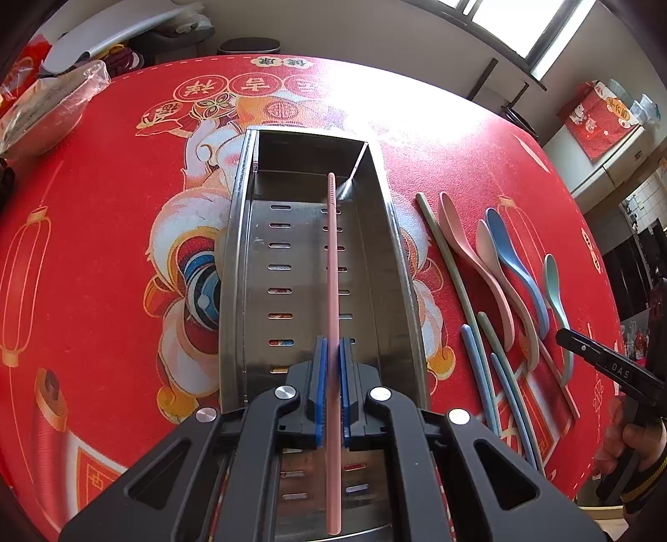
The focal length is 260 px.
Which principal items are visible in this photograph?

Metal tray, chopsticks, spoons, red table covering, black gripper

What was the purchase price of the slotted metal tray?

Cannot be determined from the photo

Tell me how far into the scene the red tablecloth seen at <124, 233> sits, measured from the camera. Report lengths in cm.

Maybe 14.1 cm.

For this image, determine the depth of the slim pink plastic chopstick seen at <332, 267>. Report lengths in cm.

The camera is 14.1 cm from the slim pink plastic chopstick seen at <332, 267>.

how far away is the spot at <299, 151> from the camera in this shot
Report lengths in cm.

Roughly 17.6 cm from the viewpoint.

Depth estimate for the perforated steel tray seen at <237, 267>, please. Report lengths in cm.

Roughly 11.3 cm from the viewpoint.

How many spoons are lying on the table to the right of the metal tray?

There are four spoons to the right of the tray.

